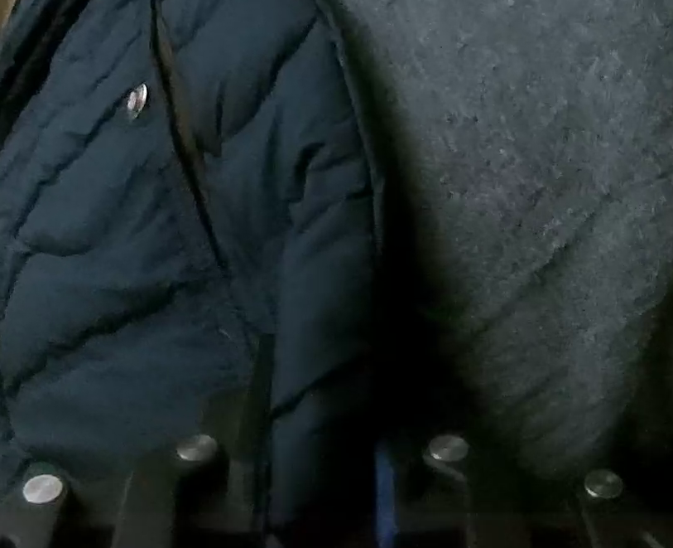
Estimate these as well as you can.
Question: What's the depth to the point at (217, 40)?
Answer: Estimated at 172 mm.

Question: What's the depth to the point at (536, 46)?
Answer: Estimated at 108 mm.

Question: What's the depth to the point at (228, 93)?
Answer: Estimated at 161 mm.

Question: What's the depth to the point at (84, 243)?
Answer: Estimated at 205 mm.

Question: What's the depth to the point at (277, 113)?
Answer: Estimated at 146 mm.

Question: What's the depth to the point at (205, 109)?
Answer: Estimated at 169 mm.

